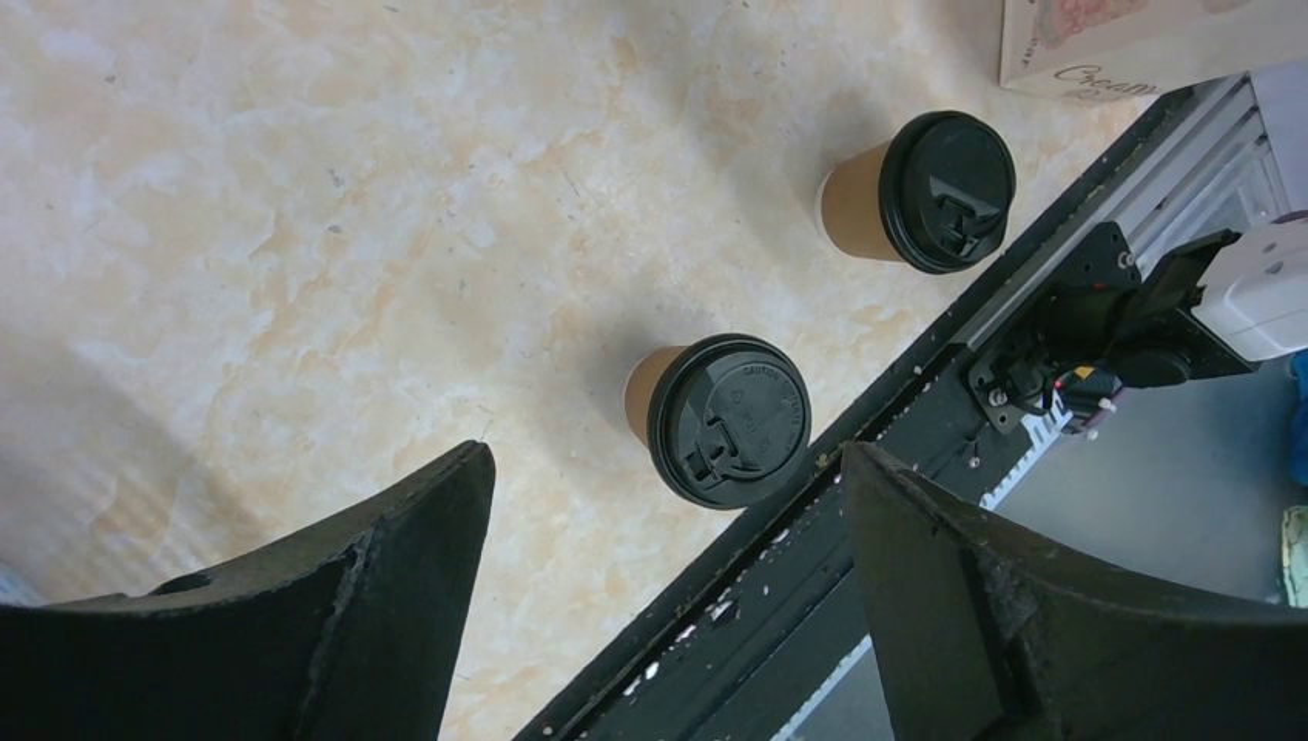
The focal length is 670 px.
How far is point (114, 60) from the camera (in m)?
0.300
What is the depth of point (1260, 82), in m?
0.600
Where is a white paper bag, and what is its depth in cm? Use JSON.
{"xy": [1092, 50], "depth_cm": 43.3}
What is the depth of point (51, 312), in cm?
30.2
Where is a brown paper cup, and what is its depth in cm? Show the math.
Location: (633, 400)
Edges: (631, 428), (663, 348)
Span in pixels = sqrt((663 - 631)**2 + (428 - 348)**2) = 86 px
True span ~ 5.1 cm
Distance from the camera = focal length * true span / span in pixels = 670 * 5.1 / 86 = 39.7 cm
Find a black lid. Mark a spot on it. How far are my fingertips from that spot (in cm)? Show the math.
Where the fingertips would meet: pixel (664, 457), depth ~ 14.9 cm
Black lid: pixel (728, 405), depth ~ 32.8 cm
Forward = object depth - fingertip depth = 32.8 - 14.9 = 17.9 cm
Right of the fingertips ~ 3.1 cm
Down from the fingertips ~ -0.2 cm
Distance = sqrt(forward**2 + right**2 + down**2) = sqrt(17.9**2 + 3.1**2 + (-0.2)**2) = 18.2 cm
